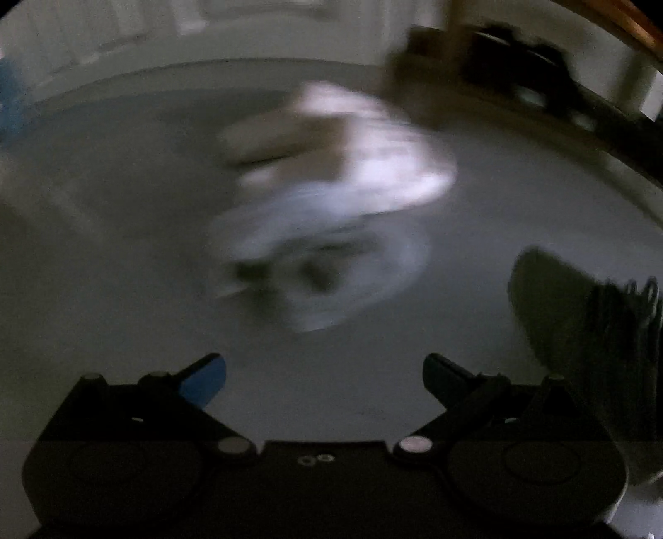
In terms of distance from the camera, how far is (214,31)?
0.37 meters

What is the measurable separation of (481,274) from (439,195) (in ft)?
0.35

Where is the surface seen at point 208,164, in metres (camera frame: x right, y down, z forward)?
(-0.172, -0.172, 0.393)

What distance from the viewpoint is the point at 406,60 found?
1.227 ft

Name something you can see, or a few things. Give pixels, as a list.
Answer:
- pale wall [165, 32]

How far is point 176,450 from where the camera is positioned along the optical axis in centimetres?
5.5

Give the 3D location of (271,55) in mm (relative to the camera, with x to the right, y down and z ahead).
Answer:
(-95, -377, 400)

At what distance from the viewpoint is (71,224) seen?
0.37m

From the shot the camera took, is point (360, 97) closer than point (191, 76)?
Yes

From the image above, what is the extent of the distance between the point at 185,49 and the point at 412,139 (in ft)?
1.59

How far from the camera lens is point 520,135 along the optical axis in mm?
411

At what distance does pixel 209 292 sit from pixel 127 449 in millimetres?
257

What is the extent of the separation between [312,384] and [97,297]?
0.926 ft

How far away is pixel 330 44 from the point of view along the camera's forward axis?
35.5 centimetres

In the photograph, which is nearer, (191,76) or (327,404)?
(327,404)

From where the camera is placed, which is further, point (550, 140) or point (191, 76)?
point (191, 76)

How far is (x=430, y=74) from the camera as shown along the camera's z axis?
37.1 cm

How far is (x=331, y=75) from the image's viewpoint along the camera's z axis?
42.1cm
